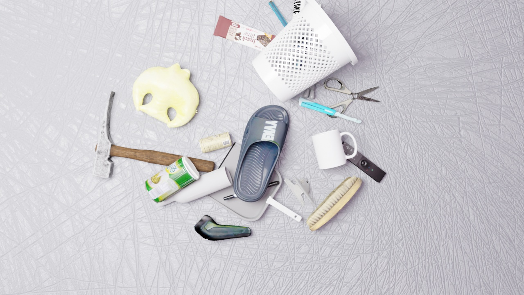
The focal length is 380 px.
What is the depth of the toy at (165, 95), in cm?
95.3
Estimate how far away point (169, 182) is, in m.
0.90
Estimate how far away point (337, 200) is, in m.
0.99
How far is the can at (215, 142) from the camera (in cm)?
98.2
